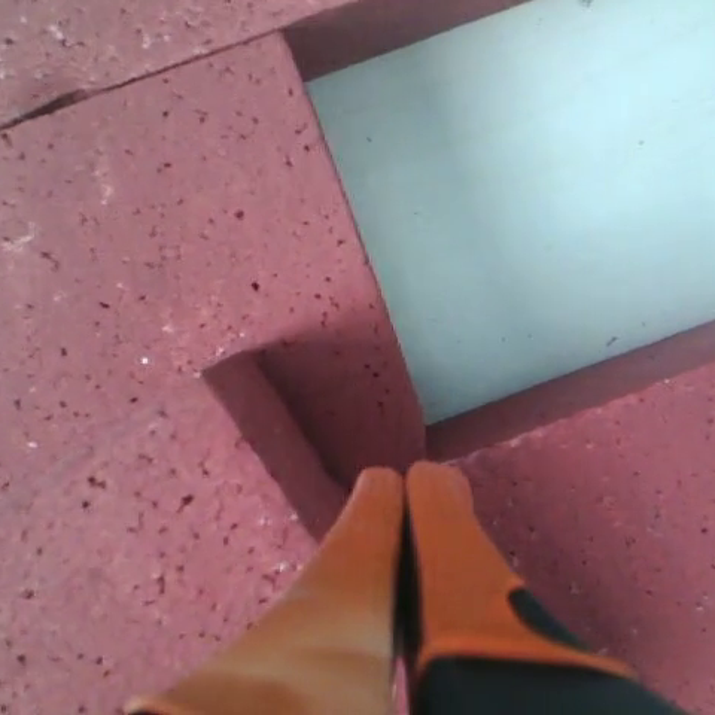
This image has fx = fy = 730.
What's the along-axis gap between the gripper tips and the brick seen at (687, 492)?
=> About 6.7 cm along the axis.
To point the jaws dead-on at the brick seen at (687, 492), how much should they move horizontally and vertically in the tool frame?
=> Move 7.5 cm to the right and 3.8 cm down.
